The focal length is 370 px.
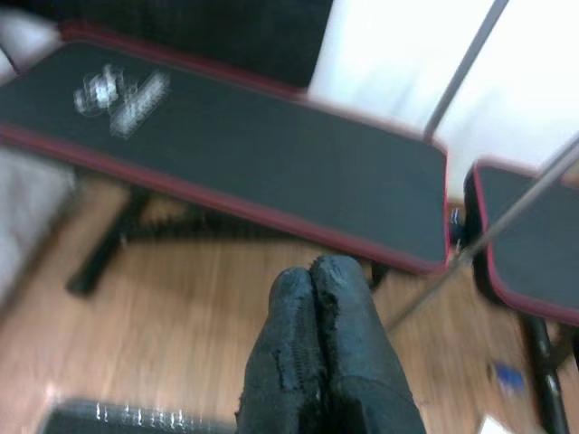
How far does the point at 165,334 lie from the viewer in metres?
0.817

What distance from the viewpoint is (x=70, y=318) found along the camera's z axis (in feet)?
2.596

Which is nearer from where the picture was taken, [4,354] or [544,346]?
[4,354]

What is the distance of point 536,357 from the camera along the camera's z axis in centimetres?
93.0

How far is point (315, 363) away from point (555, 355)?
1.078 meters

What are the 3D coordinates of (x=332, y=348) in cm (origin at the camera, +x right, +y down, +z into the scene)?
(0.7, 2.4, 6.6)

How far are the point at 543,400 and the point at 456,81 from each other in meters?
0.777

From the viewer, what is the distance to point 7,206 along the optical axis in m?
0.764

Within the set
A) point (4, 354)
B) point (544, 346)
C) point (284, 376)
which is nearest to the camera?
point (284, 376)

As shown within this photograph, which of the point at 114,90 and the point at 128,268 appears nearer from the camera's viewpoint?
the point at 114,90

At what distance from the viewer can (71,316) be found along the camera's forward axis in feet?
2.606

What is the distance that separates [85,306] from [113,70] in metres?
0.514

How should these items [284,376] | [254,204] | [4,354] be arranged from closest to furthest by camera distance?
[284,376]
[254,204]
[4,354]

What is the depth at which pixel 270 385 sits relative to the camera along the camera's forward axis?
6.2 centimetres

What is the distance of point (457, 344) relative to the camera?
0.980 m

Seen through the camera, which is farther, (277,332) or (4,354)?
(4,354)

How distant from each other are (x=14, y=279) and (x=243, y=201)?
636mm

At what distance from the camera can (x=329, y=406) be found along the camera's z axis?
60mm

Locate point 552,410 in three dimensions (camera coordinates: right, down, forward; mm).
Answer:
(605, 451, 845)

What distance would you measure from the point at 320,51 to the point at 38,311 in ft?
2.650

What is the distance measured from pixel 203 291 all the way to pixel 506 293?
65.2 cm

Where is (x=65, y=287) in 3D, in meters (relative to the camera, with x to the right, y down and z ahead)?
(-0.516, 0.162, 0.829)

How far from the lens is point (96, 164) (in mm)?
507
